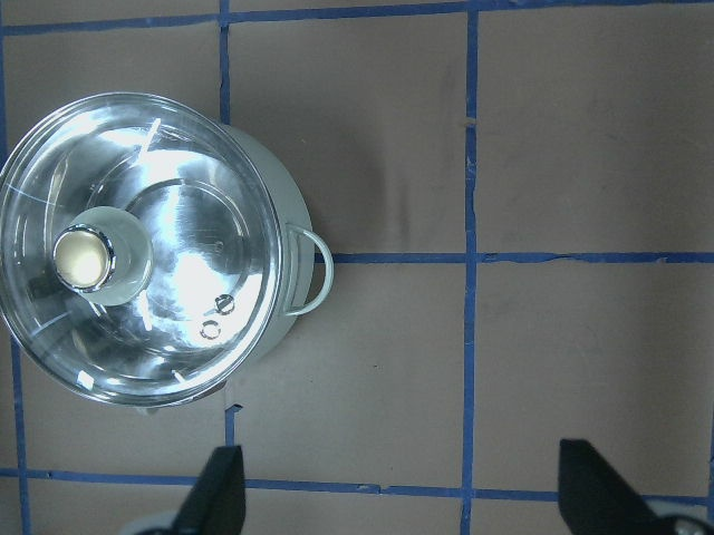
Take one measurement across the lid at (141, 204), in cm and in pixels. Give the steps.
Physical size ≈ 24.2 cm
Opposite edges: (141, 94), (141, 405)
Apparent size = 405 − 94 = 311 px
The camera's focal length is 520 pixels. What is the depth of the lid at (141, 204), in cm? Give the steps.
Depth = focal length × physical size ÷ apparent size = 520 × 24.2 ÷ 311 = 40.5 cm
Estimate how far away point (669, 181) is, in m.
0.484
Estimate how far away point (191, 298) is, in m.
0.497
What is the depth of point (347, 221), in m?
0.516
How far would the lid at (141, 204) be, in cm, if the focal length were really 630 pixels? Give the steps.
Depth = focal length × physical size ÷ apparent size = 630 × 24.2 ÷ 311 = 49.0 cm
